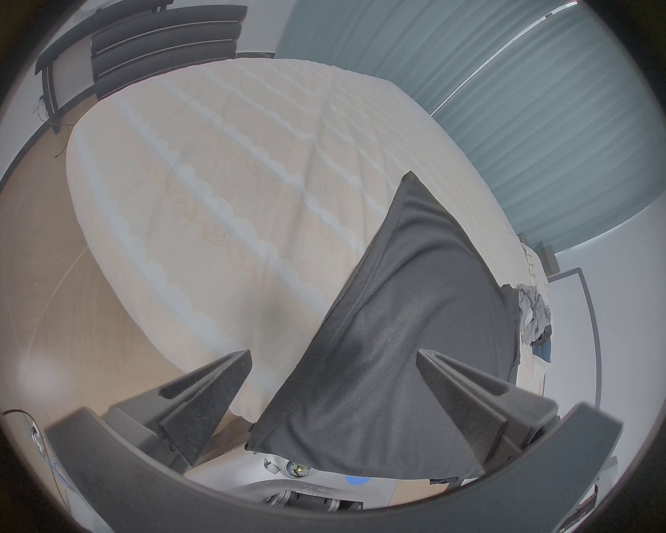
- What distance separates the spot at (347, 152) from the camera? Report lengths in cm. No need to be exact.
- It's about 24 cm away.
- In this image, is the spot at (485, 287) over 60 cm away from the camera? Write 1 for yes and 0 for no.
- 0
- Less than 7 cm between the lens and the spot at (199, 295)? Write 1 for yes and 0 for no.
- 0
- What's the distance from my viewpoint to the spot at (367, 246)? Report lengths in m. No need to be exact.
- Roughly 0.20 m.
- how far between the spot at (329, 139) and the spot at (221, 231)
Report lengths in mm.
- Straight line: 211 mm.
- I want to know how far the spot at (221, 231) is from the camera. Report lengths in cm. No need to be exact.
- Looks like 14 cm.
